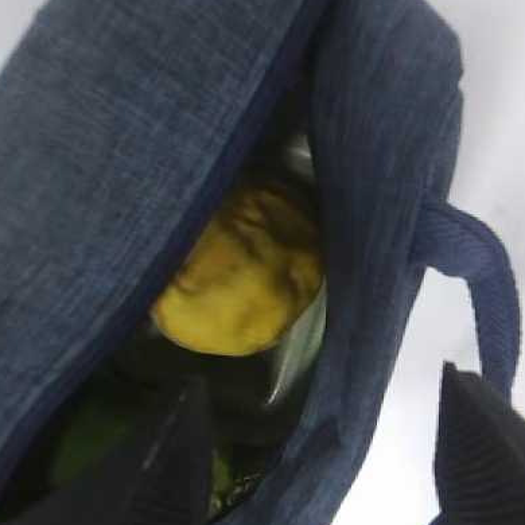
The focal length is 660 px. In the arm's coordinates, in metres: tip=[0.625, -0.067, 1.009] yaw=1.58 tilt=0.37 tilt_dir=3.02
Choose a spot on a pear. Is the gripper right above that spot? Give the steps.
Pear: pixel (242, 287)
Spot straight below the gripper: (297, 308)
Error right in the picture ≈ -0.020 m
Error up in the picture ≈ 0.019 m
Picture right, in the arm's axes = (cos(yaw), sin(yaw)) = (cos(1.58), sin(1.58)) = (-0.009, 1.000)
Picture up, in the arm's axes = (-sin(yaw), cos(yaw)) = (-1.000, -0.009)
Move = error right × picture right + error up × picture up = -0.020 × (-0.009, 1.000) + 0.019 × (-1.000, -0.009) = (-0.019, -0.020) m
Goal = tip + move = (0.625, -0.067) + (-0.019, -0.020) = (0.606, -0.087) m
Length of the move = √((-0.019)² + (-0.020)²) = 0.028 m
Lined up (within 0.02 m)? 0.028 ≥ 0.02, so no
